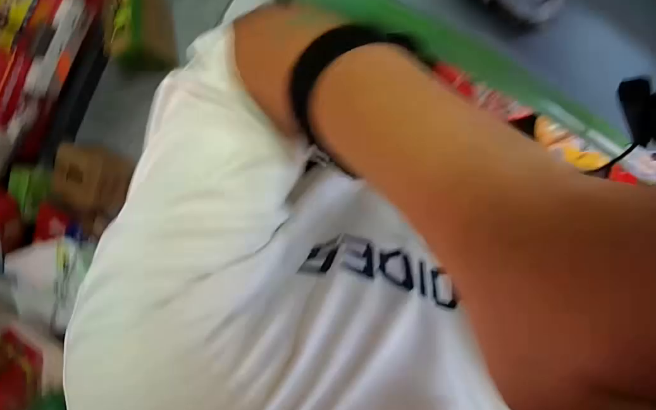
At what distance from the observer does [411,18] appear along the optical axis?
370mm

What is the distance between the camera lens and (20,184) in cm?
115.7

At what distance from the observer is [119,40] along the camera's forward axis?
112.1 centimetres

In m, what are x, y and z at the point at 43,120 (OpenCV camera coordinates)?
(-1.083, -0.269, 1.161)

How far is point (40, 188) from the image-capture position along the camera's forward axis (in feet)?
4.017

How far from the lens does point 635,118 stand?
264mm

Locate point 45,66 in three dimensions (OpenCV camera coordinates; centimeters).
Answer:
(-101.0, -44.1, 104.3)

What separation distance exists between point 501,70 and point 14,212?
1561 millimetres

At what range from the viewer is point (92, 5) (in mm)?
1138

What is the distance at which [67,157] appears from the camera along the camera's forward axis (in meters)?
1.163

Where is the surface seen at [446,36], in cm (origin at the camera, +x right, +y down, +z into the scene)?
(12.5, -17.2, 36.5)

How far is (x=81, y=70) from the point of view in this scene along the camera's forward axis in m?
1.244

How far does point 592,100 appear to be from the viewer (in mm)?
368
